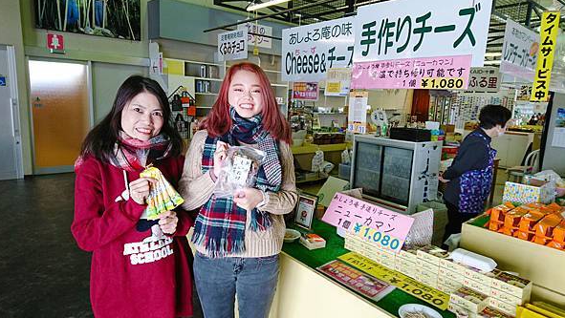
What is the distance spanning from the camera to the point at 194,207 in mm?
1341

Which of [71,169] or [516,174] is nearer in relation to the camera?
[516,174]

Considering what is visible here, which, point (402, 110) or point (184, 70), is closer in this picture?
point (184, 70)

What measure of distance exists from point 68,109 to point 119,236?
23.3 feet

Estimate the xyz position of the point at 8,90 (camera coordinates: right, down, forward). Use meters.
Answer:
(-4.99, -1.25, 6.15)

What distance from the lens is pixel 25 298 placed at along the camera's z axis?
271cm

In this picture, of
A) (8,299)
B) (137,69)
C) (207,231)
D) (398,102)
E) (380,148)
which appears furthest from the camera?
(398,102)

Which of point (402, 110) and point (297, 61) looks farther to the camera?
point (402, 110)

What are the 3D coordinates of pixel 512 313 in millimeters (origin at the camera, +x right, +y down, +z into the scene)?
(805, 541, 1191)

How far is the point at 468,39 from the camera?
180cm

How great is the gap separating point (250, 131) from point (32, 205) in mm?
5080

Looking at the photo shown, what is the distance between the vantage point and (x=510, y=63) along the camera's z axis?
2.39 metres

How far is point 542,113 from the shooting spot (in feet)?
37.2

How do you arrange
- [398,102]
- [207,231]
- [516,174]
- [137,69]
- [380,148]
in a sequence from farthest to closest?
1. [398,102]
2. [137,69]
3. [516,174]
4. [380,148]
5. [207,231]

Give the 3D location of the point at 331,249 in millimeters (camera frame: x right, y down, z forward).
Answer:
(261, 487, 1823)

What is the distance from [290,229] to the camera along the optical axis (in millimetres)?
2011

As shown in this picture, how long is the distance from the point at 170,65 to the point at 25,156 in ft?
11.1

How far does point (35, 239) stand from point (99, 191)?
339cm

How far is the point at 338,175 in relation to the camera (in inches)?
226

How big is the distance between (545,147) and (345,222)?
4.30 meters

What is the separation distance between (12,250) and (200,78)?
18.4 ft

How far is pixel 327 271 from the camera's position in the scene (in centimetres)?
157

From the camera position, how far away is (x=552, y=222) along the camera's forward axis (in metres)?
1.44
